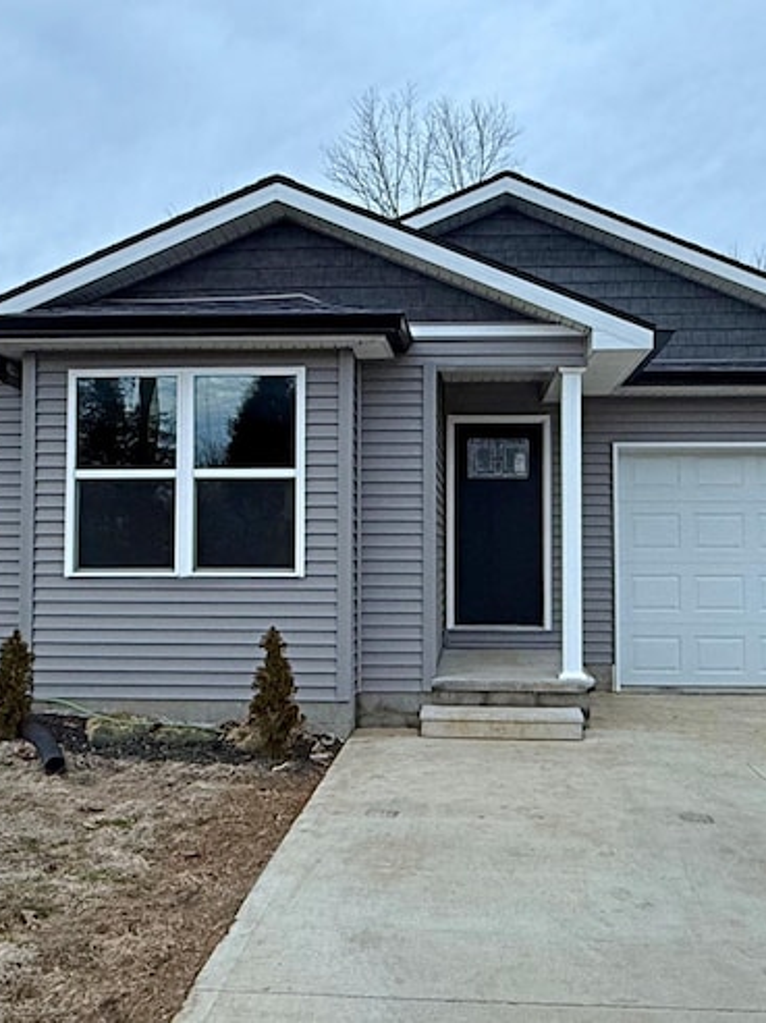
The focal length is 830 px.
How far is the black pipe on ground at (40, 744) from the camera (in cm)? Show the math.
Endpoints: (26, 717), (61, 772)
True size: about 38.8 cm
Size in pixels = sqrt((61 - 26)^2 + (772 - 717)^2) = 65 px
Distance from the camera = focal length * true size / size in pixels = 830 * 38.8 / 65 = 495.4 cm
